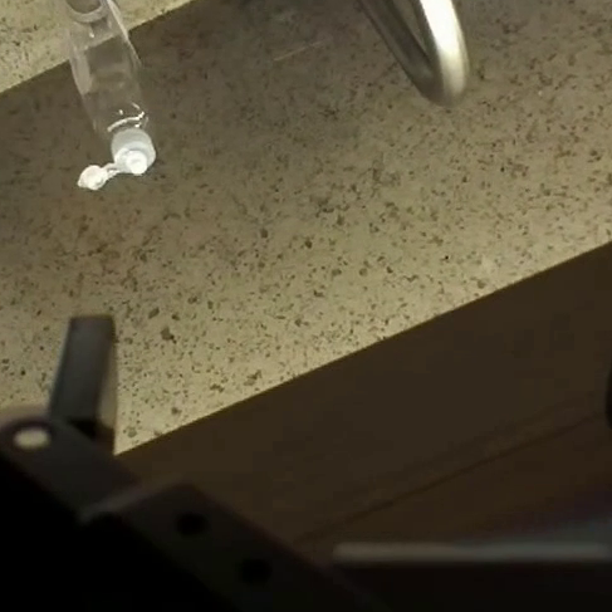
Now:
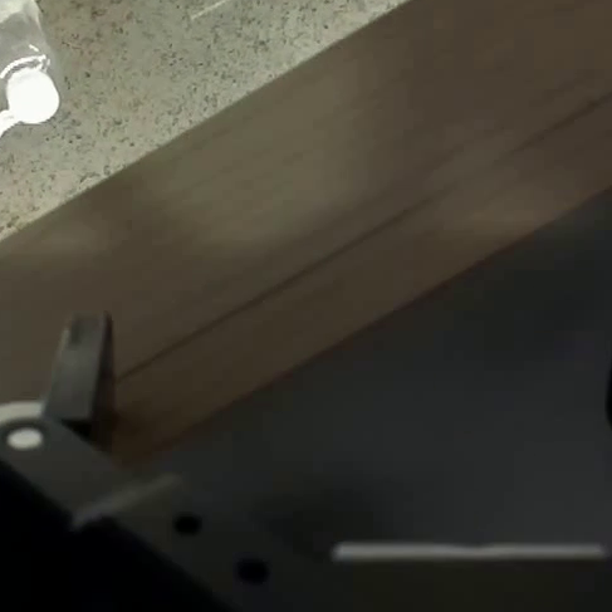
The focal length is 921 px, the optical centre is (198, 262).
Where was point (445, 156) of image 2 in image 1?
[490, 437]
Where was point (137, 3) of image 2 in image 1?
[222, 51]
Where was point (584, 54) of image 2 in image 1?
[584, 382]
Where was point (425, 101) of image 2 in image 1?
[481, 390]
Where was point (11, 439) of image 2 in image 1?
on the gripper
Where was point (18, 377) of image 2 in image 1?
hidden
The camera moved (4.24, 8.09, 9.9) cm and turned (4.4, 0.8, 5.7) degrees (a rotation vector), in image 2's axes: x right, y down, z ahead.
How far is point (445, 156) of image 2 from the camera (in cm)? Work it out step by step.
In image 1: (490, 437)
Lens distortion: small
Without the rotation = (490, 437) rotated by (-4.4, -0.8, -5.7) degrees = (500, 481)
Shift in y = 481 - 156 = 325 px
Pixels from centre = 481 - 262 = 219 px
Depth = (focal length * move down - pixels from centre * move ahead) / shift = (921 * 8.09 - 219 * 9.9) / 325 = (7450.89 - 2168.1) / 325 = 5282.79 / 325 = 16.3 cm
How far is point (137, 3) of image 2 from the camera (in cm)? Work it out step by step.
In image 1: (222, 51)
Lens distortion: small
Without the rotation = (222, 51) rotated by (-4.4, -0.8, -5.7) degrees = (192, 124)
Shift in y = 124 - 3 = 121 px
Pixels from centre = 124 - 262 = -138 px
Depth = (focal length * move down - pixels from centre * move ahead) / shift = (921 * 8.09 - (-138) * 9.9) / 121 = (7450.89 - (-1366.2)) / 121 = 8817.09 / 121 = 72.9 cm
